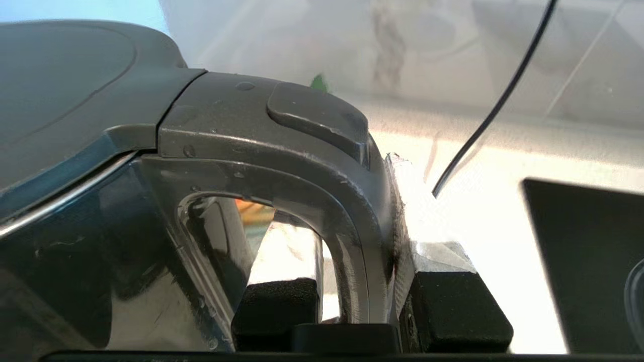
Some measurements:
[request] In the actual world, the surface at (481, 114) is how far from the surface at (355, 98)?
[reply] 17 cm.
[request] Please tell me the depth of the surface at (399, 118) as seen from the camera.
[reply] 44 cm.
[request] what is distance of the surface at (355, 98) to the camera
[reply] 44 cm.
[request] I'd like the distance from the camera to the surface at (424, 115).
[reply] 44 cm.
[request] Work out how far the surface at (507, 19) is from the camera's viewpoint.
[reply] 34 cm.
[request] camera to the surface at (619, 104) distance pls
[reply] 39 cm.
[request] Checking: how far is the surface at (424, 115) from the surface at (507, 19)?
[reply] 14 cm.
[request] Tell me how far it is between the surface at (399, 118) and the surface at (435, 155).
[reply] 7 cm.
